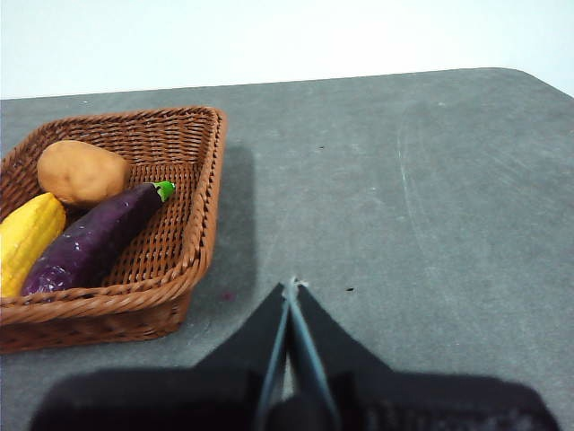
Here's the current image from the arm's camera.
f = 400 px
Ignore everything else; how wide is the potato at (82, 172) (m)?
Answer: About 0.054 meters, judging by the image.
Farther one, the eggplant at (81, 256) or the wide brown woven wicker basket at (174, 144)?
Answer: The wide brown woven wicker basket is the more distant one.
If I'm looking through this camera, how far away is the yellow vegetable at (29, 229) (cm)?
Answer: 28.9 centimeters from the camera.
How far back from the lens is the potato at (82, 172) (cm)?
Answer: Depth: 33.0 centimeters.
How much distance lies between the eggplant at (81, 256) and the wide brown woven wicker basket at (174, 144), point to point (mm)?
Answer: Just about 214 millimeters.
